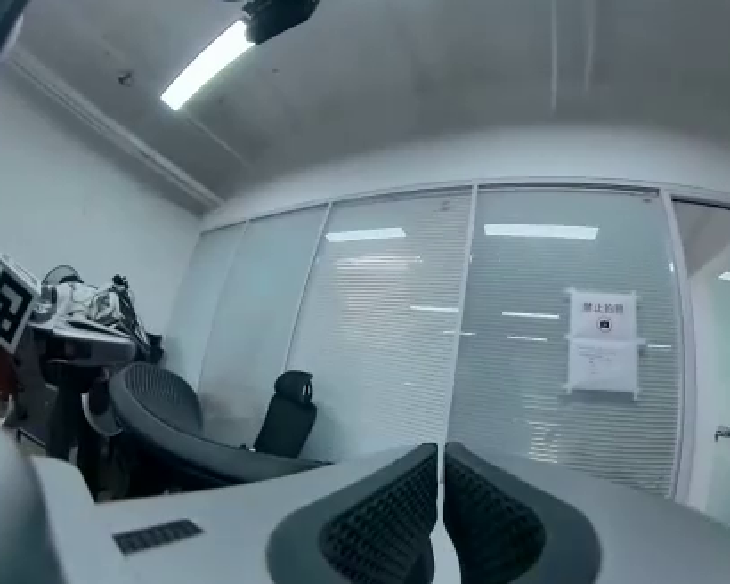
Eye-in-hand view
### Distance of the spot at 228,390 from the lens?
Somewhere near 1.85 m.

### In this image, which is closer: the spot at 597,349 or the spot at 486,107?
Going with the spot at 597,349.

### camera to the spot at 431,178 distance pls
I'd estimate 1.57 m.

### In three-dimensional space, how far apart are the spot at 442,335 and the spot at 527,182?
Approximately 0.95 m.

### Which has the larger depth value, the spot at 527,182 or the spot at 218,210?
The spot at 218,210 lies farther out.

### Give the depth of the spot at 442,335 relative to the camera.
About 1.22 m.

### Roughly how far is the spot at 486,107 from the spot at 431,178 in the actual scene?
~0.74 m

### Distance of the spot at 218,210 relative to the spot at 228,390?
It comes to 2.03 m.

